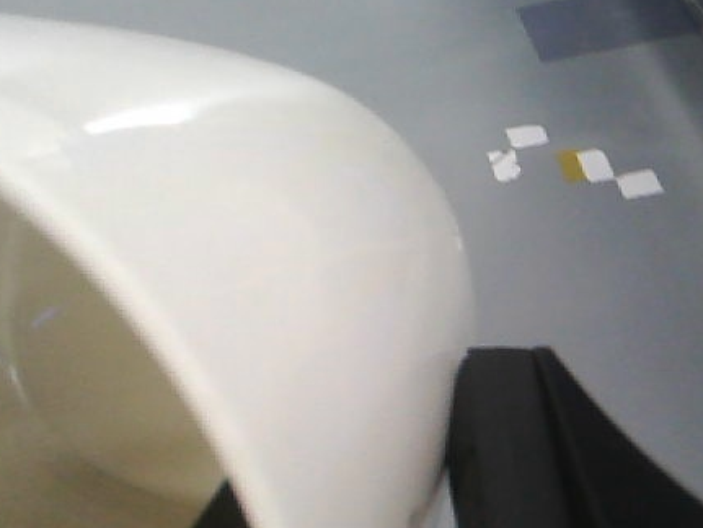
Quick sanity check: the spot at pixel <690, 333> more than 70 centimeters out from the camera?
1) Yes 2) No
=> 1)
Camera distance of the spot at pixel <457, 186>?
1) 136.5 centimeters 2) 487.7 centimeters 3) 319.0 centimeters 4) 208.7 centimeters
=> 1)
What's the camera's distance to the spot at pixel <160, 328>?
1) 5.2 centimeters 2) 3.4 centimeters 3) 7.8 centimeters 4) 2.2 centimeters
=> 3)
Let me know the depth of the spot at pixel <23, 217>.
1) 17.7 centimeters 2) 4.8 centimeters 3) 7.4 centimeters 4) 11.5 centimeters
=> 1)
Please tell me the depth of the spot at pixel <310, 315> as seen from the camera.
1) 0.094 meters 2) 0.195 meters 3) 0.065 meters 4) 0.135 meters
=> 1)
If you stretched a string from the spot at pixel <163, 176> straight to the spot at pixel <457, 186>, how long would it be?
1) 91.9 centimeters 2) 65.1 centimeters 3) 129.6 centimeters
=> 3)
